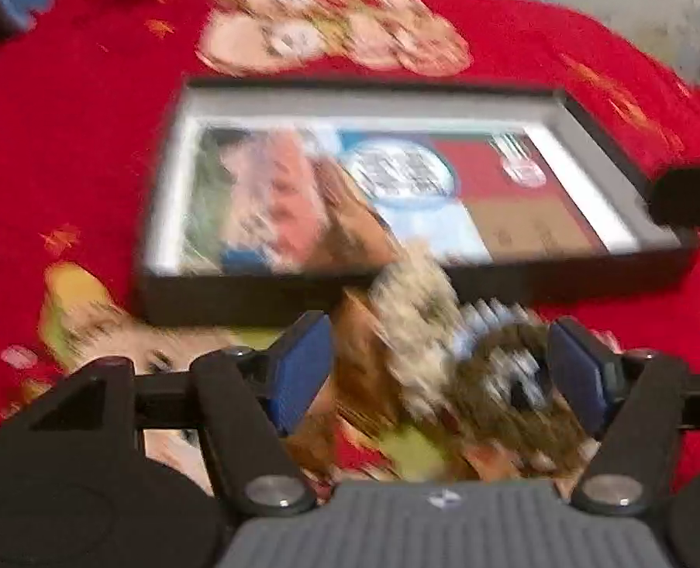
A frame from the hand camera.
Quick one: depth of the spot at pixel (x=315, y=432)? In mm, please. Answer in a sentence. Looking through the camera, the spot at pixel (x=315, y=432) is about 230 mm away.
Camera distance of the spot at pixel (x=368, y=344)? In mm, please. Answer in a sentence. The spot at pixel (x=368, y=344) sits 248 mm from the camera.
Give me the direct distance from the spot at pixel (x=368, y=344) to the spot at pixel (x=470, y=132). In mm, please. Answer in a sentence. Taking depth into account, the spot at pixel (x=368, y=344) and the spot at pixel (x=470, y=132) are 266 mm apart.
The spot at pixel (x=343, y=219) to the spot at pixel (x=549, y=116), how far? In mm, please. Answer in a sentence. The segment joining the spot at pixel (x=343, y=219) and the spot at pixel (x=549, y=116) has a length of 277 mm.
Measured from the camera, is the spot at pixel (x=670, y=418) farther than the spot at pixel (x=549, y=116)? no
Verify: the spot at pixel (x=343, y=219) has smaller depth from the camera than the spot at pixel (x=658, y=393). no
